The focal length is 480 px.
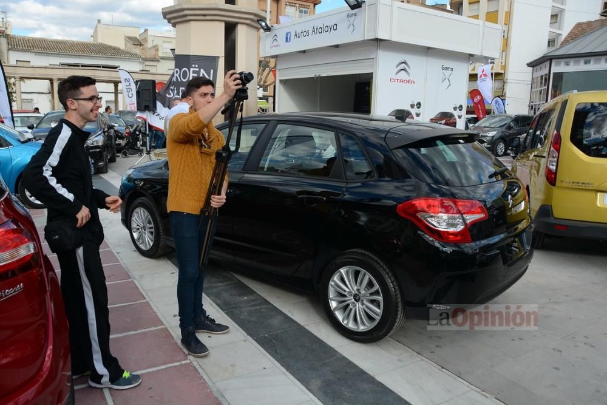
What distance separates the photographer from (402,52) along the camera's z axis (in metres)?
11.2

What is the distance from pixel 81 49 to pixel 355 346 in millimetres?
55543

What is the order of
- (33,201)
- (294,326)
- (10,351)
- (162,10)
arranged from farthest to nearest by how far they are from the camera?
1. (162,10)
2. (33,201)
3. (294,326)
4. (10,351)

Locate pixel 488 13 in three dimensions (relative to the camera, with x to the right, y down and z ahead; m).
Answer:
(16.42, -16.83, 42.88)

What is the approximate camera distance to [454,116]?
41.8 feet

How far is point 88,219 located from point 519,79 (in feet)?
146

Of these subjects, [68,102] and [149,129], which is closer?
[68,102]

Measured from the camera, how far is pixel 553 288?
15.4 ft

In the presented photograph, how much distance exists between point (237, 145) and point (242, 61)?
9.25 m

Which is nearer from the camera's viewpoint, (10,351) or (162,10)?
(10,351)

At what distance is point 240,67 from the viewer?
12297mm

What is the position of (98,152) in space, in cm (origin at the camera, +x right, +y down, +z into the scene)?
(-494, -121, 1160)

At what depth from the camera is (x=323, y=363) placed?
325 cm

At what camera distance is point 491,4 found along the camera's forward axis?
4266 cm

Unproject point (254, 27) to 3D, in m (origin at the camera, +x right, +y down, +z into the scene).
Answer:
(-1.27, -4.49, 12.35)

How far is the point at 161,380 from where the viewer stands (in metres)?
2.94

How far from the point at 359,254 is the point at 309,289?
667mm

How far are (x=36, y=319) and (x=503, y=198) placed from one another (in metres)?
2.99

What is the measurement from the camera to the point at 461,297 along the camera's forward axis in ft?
10.3

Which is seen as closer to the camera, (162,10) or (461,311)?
(461,311)

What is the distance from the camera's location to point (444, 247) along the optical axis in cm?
306

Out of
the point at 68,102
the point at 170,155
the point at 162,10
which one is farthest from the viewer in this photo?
the point at 162,10

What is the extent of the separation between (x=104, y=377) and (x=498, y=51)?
13.2 metres
